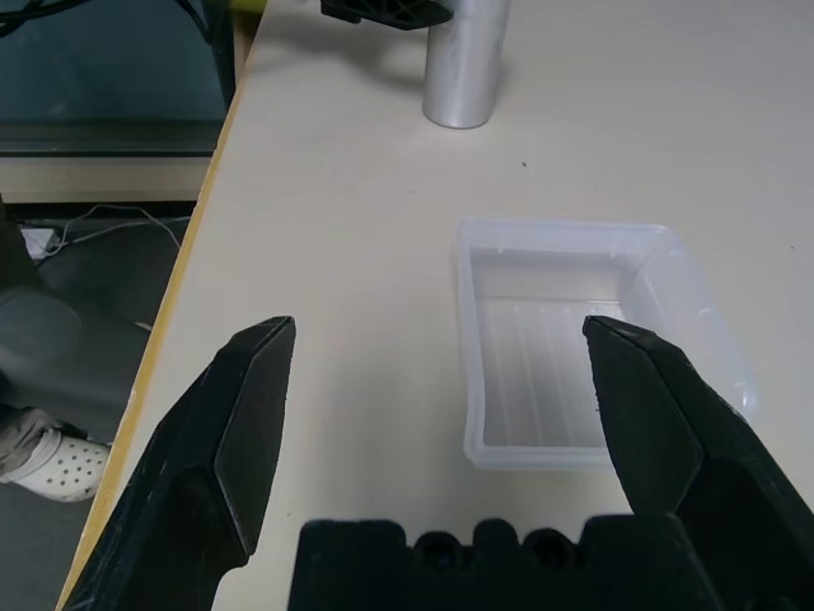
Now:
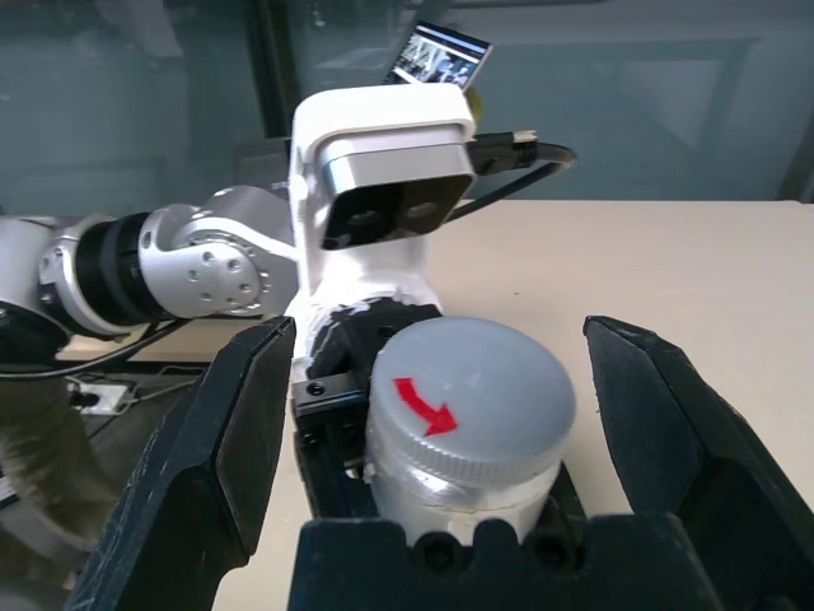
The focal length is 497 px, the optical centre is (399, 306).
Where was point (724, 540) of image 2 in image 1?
on the gripper
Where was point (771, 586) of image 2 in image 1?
on the gripper
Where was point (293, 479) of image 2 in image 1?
[365, 133]
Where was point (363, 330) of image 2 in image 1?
out of view
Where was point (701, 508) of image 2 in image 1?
on the gripper
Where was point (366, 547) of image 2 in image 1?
on the gripper
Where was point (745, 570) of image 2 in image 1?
on the gripper
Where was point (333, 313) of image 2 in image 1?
out of view
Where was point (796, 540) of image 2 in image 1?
on the gripper
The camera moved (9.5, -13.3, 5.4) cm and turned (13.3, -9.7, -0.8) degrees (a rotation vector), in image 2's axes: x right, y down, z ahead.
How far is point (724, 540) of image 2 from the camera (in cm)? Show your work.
Match in image 1: it moves with the camera, so can't triangulate
Depth by eye ≈ 7.5 cm
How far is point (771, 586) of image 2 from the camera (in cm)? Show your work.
Match in image 1: it moves with the camera, so can't triangulate
Depth by eye ≈ 6.6 cm
